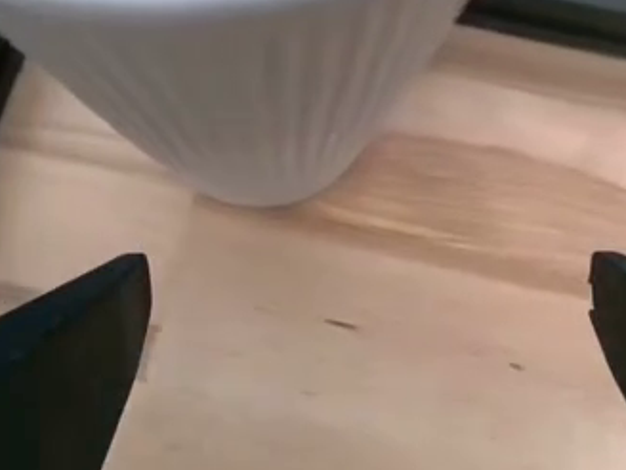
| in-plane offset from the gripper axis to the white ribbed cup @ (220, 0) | Left by 1.9 cm, up by 5.1 cm. |
